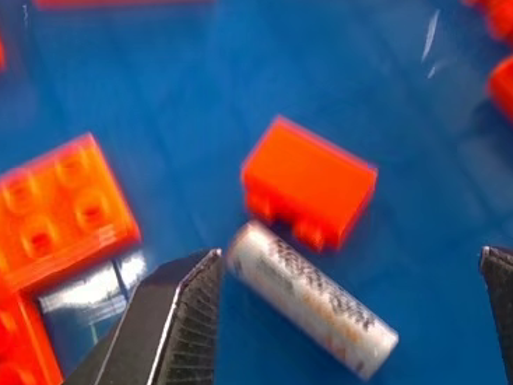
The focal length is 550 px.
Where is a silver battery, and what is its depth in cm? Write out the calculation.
Position in the image: (264, 262)
Opposite edges: (235, 238), (383, 359)
Span in pixels = √((383 − 235)² + (359 − 238)²) = 191 px
Real span ≈ 4.6 cm
Depth = focal length × real span / span in pixels = 550 × 4.6 / 191 = 13.2 cm
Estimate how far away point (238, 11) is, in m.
0.183
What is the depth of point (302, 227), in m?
0.143
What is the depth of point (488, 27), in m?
0.178
